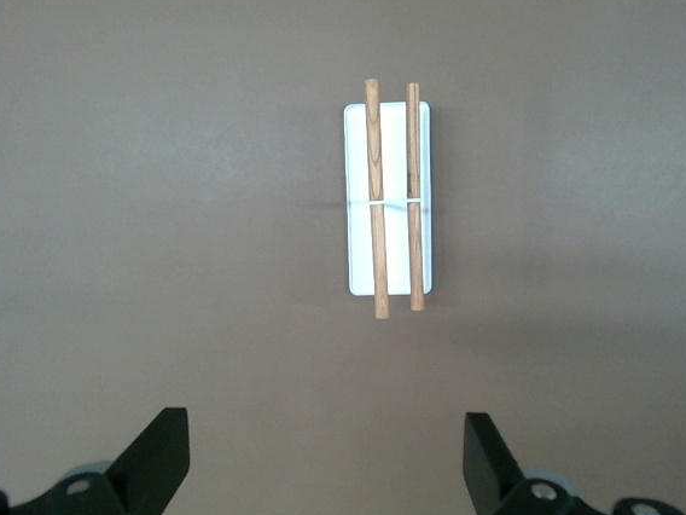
> I need to know: is the spot at pixel column 149, row 469 nearer the camera than the spot at pixel column 280, row 184 is?
Yes
> Give me the range from the camera to the spot at pixel column 574, row 204. I need it in cm. Leave out the unit.
58.2
> Determine the distance from the spot at pixel column 149, row 469 to the spot at pixel column 65, row 310. I need it in cm. Leave out the unit.
61.7
